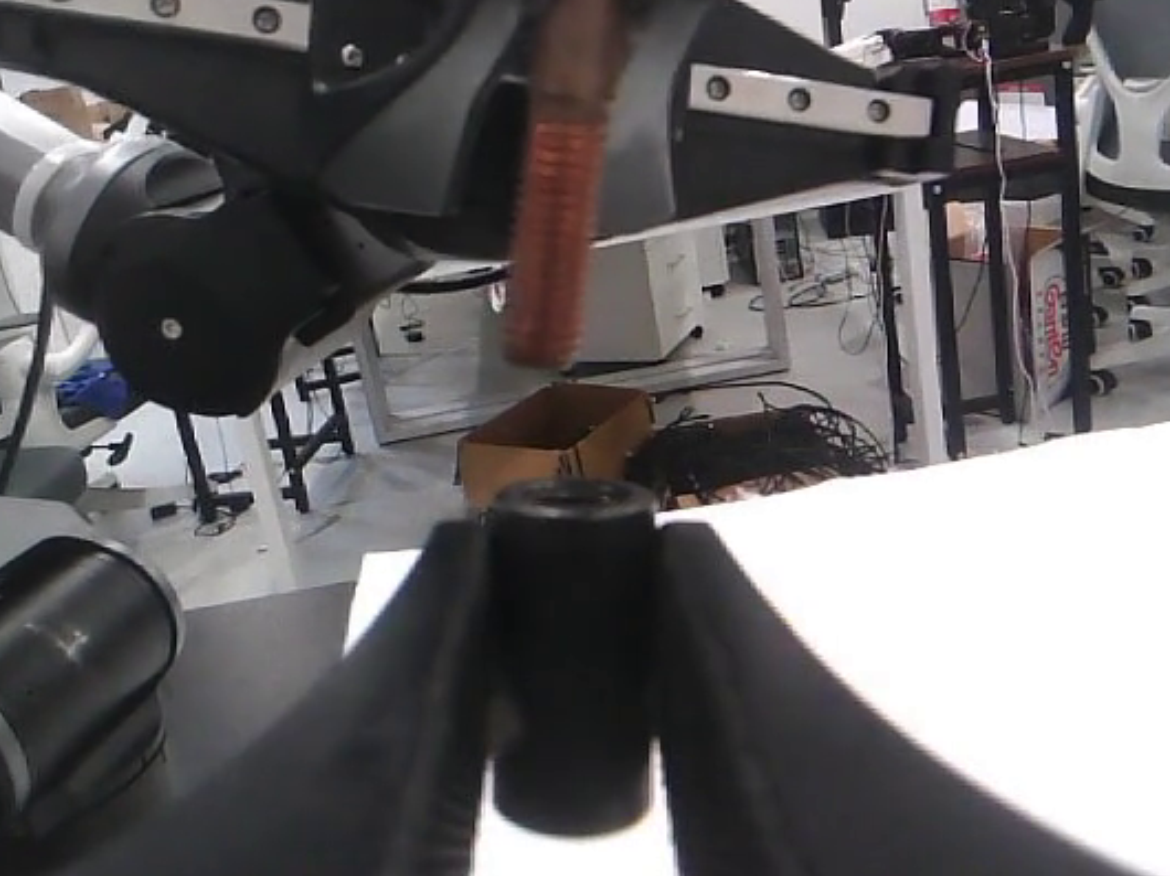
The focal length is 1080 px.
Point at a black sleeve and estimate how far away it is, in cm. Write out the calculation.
Pixel: (572, 654)
Endpoints: (568, 479), (582, 836)
Size in the image = sqrt((582 - 568)**2 + (836 - 479)**2) = 357 px
True size ~ 3.4 cm
Depth = focal length * true size / size in the image = 1080 * 3.4 / 357 = 10.3 cm
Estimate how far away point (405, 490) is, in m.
2.580
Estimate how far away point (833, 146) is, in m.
0.201
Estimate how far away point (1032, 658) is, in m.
0.502
